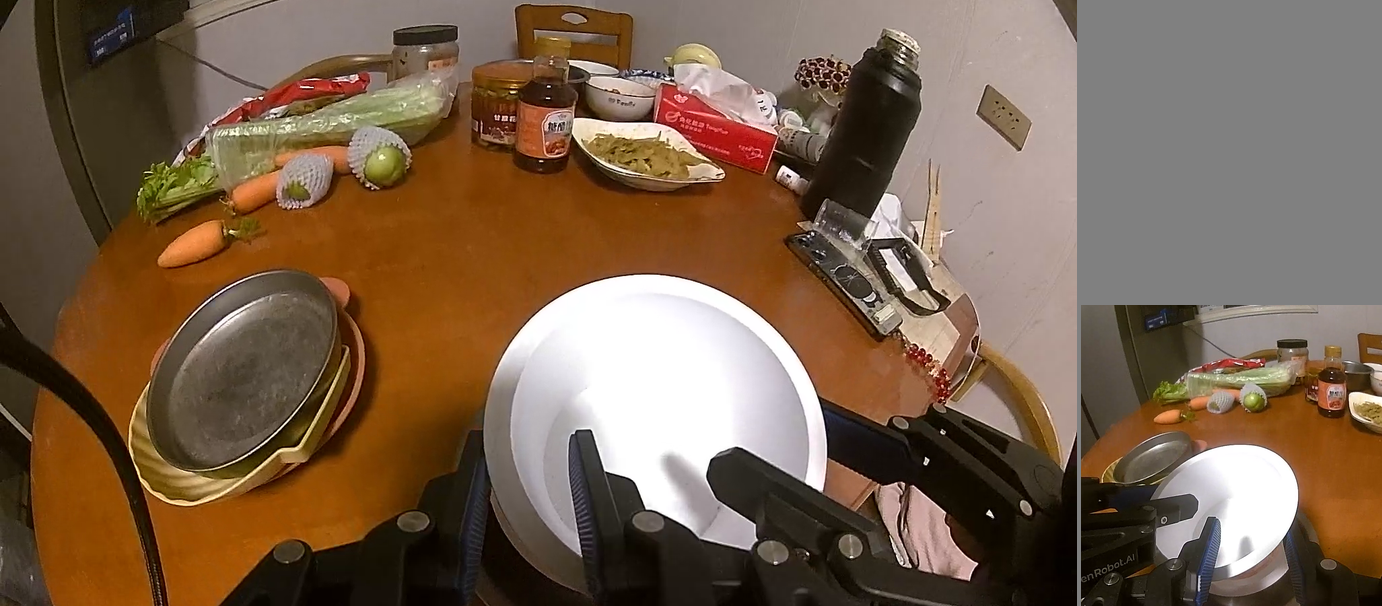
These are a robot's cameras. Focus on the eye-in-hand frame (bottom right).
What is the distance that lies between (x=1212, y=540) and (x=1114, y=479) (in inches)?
10.10

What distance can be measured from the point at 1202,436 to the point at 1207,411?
0.13 meters

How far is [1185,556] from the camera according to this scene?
0.09 m

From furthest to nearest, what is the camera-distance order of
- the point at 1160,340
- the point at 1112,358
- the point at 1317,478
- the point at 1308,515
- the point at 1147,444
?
the point at 1160,340, the point at 1112,358, the point at 1147,444, the point at 1317,478, the point at 1308,515

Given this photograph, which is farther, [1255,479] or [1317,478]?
[1317,478]

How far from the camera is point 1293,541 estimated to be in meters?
0.09

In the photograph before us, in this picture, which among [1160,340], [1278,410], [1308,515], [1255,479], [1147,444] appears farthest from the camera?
[1160,340]

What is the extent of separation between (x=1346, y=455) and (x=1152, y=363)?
3.679 feet

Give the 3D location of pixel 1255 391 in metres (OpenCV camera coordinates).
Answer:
(0.049, -0.141, 0.459)

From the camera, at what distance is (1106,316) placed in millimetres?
742

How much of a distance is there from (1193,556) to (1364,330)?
159.6 cm

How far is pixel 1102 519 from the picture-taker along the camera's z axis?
8.9 centimetres

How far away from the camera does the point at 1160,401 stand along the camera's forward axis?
62.7 centimetres

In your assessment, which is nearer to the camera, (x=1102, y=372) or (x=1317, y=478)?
(x=1317, y=478)

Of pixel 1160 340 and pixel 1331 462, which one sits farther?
pixel 1160 340

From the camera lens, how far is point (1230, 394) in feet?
1.67

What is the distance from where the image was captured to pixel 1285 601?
0.13 metres

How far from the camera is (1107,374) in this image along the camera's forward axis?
94.4 centimetres

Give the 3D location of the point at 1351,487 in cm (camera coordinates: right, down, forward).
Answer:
(16.4, 4.2, 26.1)

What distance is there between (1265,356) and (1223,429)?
1.09m

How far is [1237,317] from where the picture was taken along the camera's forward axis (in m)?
1.25

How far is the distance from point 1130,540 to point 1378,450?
1.239 ft

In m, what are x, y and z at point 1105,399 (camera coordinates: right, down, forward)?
(-0.715, -0.322, 1.045)
